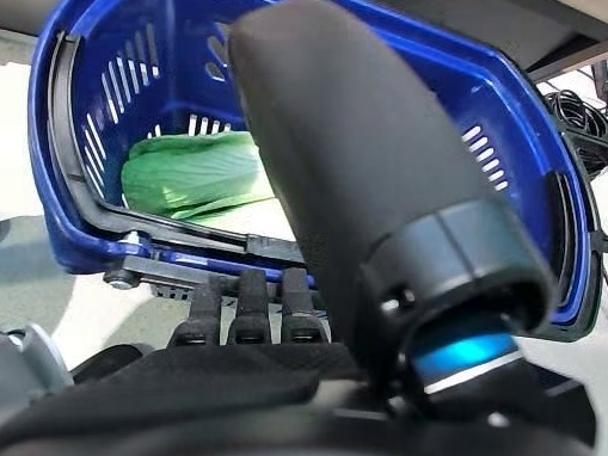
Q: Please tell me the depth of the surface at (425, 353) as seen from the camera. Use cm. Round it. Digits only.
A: 6
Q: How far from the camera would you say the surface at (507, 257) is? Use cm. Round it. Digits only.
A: 5
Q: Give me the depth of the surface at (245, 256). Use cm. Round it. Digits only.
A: 23
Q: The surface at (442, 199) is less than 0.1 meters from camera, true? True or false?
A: true
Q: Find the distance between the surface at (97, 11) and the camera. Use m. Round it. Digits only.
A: 0.28
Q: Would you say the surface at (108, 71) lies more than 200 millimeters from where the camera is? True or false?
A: true
